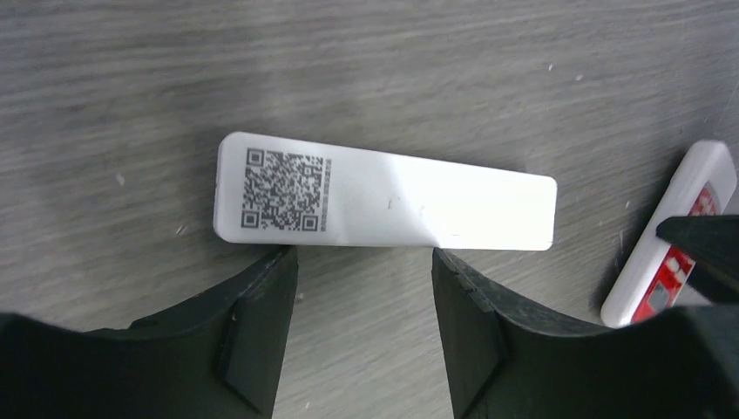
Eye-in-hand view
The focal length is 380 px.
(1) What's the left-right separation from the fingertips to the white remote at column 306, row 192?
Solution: 18 millimetres to the left
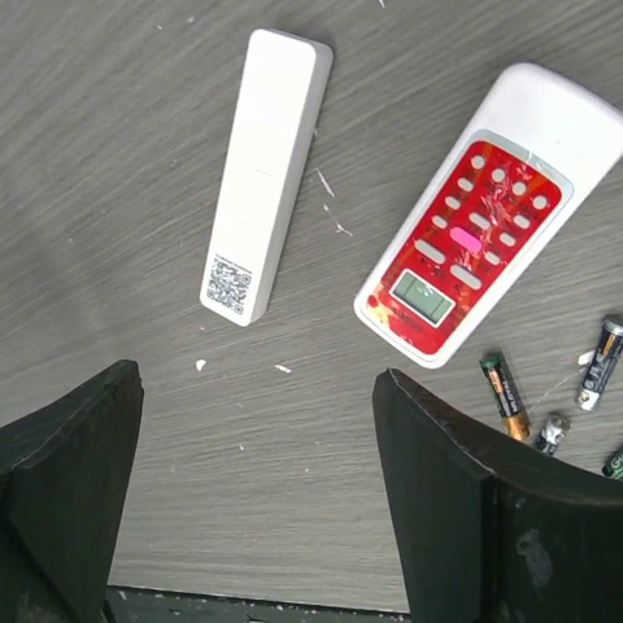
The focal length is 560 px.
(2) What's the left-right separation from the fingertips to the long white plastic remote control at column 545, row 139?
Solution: 108 millimetres to the right
